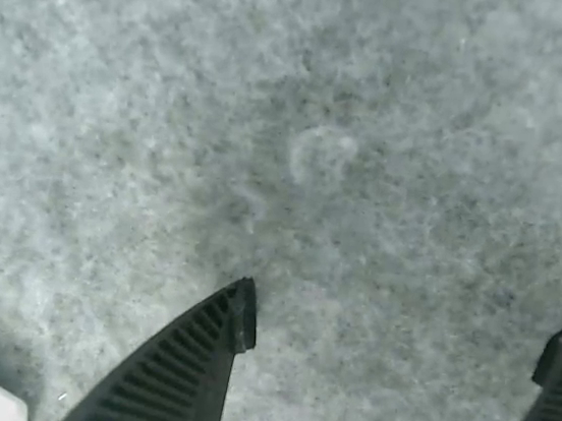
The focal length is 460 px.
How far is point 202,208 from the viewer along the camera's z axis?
12.0 centimetres

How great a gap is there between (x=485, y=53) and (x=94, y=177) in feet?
0.33

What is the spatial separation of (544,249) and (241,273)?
7.6 cm

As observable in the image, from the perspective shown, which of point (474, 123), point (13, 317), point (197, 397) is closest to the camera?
point (197, 397)

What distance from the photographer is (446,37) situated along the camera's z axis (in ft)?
0.35

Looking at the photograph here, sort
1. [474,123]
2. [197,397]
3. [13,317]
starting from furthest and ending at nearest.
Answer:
[13,317] → [474,123] → [197,397]

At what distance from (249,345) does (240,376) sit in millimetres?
19

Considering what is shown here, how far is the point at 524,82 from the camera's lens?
0.11 meters

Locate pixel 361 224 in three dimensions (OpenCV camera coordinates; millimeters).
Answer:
(20, 3, 115)

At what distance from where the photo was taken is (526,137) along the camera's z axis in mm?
108

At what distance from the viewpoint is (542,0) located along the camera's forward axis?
0.10m

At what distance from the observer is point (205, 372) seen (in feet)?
0.30

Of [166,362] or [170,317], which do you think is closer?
[166,362]

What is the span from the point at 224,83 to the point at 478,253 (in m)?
0.08

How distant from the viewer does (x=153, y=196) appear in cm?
12.1

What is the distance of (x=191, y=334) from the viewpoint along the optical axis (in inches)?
3.97

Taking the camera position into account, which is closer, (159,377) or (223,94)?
(159,377)

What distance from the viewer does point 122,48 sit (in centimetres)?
11.5

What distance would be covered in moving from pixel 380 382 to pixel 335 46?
87 mm

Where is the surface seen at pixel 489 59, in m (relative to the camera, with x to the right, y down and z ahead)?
(0.048, -0.035, 0.107)

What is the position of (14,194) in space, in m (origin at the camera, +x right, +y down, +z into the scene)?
(-0.071, -0.004, 0.125)

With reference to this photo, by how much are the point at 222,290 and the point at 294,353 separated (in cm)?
2.8

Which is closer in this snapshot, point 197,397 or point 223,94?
point 197,397
